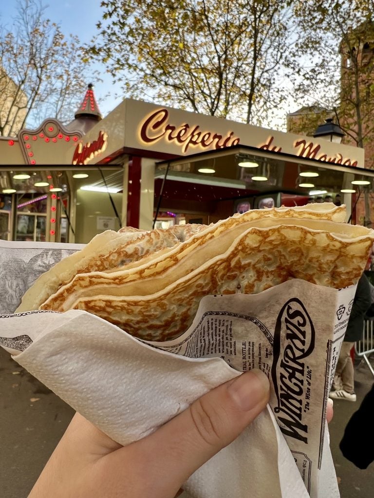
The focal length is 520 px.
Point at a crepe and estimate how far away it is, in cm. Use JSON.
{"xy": [178, 261], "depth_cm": 24.7}
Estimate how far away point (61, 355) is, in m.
0.246
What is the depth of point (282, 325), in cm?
28.0
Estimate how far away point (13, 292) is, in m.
0.314
